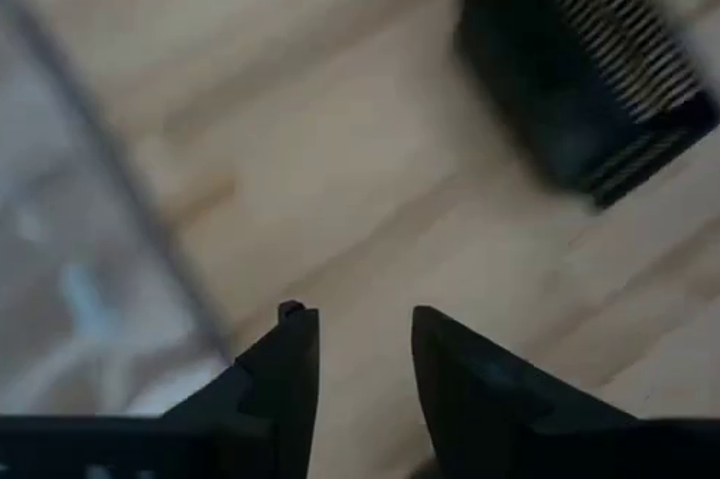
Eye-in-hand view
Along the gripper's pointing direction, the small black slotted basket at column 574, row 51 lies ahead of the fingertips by 215mm.
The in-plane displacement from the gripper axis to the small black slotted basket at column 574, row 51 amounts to 141mm to the right and 73mm up.
